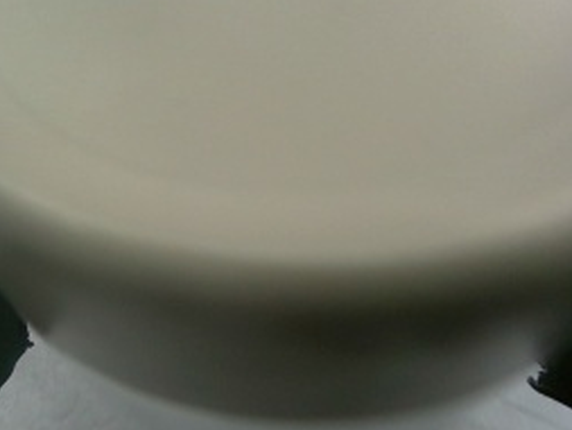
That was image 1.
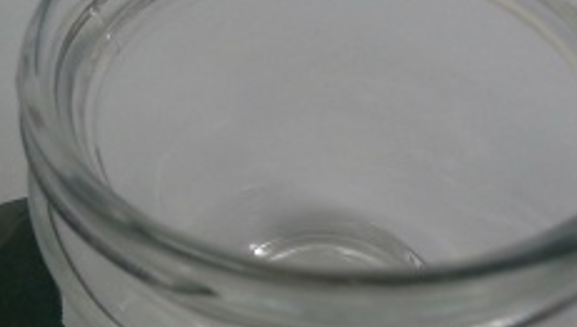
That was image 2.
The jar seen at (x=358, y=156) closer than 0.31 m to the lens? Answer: Yes.
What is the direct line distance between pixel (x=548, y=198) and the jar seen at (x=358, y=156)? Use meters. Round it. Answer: 0.06
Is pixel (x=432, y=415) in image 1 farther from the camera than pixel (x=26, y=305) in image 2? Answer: Yes.
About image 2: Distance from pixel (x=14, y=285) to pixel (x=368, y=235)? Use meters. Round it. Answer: 0.11
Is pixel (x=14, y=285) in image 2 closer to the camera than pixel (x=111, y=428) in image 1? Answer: Yes.
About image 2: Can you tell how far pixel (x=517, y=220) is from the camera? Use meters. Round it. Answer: 0.17
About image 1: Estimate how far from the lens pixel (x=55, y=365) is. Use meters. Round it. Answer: 0.13
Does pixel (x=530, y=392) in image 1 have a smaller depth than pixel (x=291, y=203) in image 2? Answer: Yes.
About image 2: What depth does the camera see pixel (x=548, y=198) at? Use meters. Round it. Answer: 0.17
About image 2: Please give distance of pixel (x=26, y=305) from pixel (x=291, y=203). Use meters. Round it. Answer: 0.10
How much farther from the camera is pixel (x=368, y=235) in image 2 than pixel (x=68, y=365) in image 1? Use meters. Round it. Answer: 0.03
